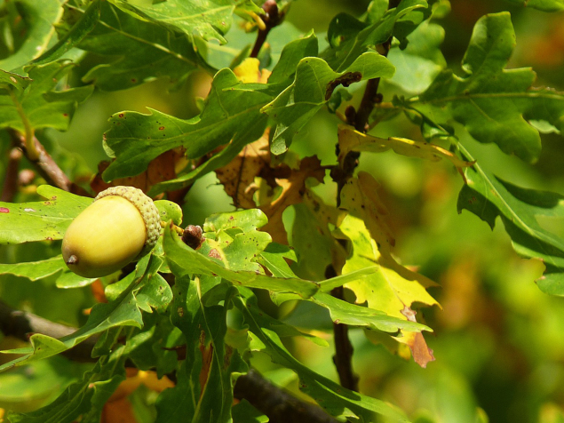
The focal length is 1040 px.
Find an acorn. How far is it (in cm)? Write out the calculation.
Position in the image: (111, 232)
Edges: (67, 266), (153, 202)
Size in pixels = √((153 − 67)² + (266 − 202)²) = 107 px
Actual size ≈ 2.5 cm
Depth = focal length × actual size / size in pixels = 1040 × 2.5 / 107 = 24.3 cm
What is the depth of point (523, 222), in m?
0.276
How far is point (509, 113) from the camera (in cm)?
27.6
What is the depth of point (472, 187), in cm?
27.3
